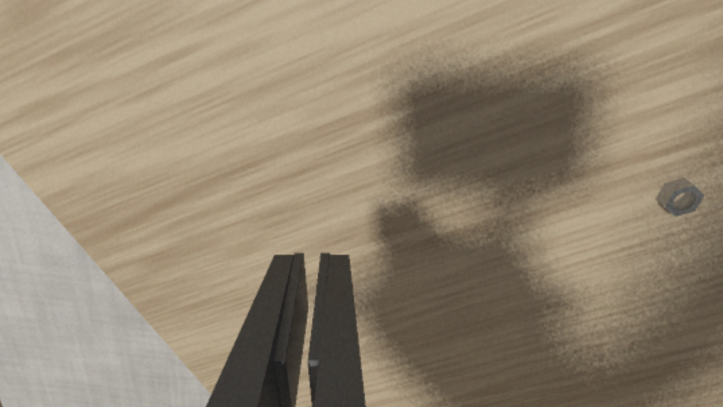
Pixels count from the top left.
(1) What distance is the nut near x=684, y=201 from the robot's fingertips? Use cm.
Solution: 16.8cm
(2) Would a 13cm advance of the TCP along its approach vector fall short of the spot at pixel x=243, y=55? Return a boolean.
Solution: false
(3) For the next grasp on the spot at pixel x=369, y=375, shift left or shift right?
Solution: right
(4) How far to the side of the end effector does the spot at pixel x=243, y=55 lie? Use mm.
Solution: left: 32mm
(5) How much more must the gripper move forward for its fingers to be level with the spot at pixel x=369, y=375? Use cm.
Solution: 8.5cm
